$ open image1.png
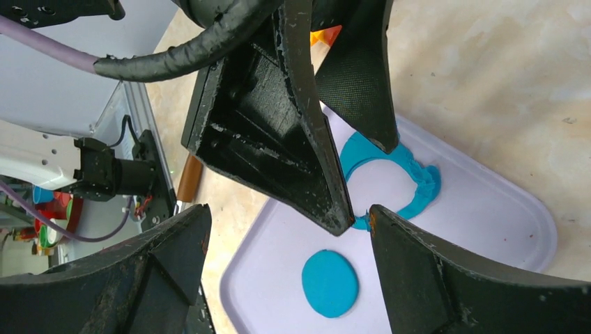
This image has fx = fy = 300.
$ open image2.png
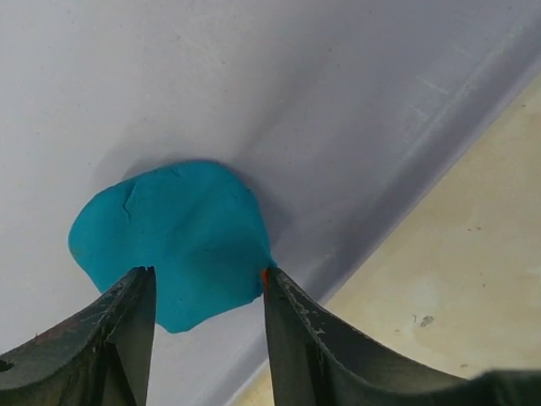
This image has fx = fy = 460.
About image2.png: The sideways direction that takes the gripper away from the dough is right.
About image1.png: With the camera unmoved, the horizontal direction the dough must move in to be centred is left.
